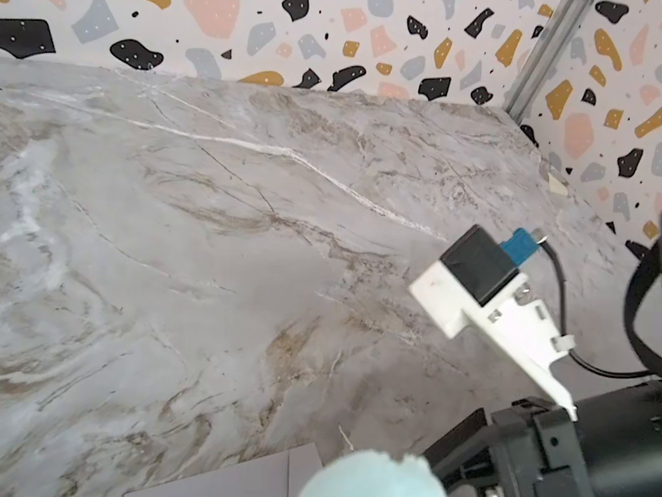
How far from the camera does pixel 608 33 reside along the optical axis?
0.73 metres

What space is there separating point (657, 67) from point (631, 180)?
0.457 ft

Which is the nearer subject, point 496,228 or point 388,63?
point 496,228

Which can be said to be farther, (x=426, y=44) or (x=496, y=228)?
(x=426, y=44)

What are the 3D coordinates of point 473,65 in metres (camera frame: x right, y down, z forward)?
(0.209, -0.244, 0.773)

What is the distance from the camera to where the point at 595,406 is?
0.22m

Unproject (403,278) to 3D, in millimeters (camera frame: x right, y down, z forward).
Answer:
(66, 26, 473)

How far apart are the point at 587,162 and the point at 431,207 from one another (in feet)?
1.15

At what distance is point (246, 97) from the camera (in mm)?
591

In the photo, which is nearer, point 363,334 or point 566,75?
point 363,334

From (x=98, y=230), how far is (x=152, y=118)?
0.14 m

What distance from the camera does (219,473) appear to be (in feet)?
1.01

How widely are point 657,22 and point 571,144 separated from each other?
7.22 inches

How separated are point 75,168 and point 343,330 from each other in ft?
0.77

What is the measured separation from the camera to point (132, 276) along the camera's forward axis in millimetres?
384

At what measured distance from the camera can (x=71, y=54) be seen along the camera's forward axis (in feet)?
1.82

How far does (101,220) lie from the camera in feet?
1.35

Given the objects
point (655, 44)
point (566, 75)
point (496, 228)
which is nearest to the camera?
point (496, 228)

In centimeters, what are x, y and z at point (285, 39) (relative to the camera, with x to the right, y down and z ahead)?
(-4.8, -21.9, 63.3)

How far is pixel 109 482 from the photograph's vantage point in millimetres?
289

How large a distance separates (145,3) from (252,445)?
0.42 m

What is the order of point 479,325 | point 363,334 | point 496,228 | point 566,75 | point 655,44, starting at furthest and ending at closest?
point 566,75 > point 655,44 > point 496,228 > point 363,334 > point 479,325

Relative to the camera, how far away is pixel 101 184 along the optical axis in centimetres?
43.4
